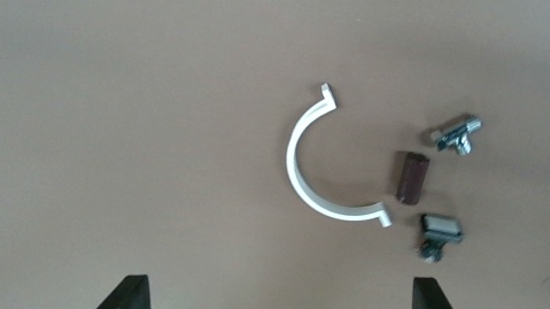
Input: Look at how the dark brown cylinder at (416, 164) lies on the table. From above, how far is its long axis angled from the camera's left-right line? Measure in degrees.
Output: about 83 deg
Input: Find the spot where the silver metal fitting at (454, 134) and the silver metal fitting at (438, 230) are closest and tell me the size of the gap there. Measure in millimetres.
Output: about 91 millimeters
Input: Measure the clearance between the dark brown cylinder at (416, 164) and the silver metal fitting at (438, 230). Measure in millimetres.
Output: about 31 millimeters
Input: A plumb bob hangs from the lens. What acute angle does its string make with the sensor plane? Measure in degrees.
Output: about 66 deg
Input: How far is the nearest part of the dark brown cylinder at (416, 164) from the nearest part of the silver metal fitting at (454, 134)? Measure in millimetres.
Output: about 18 millimeters
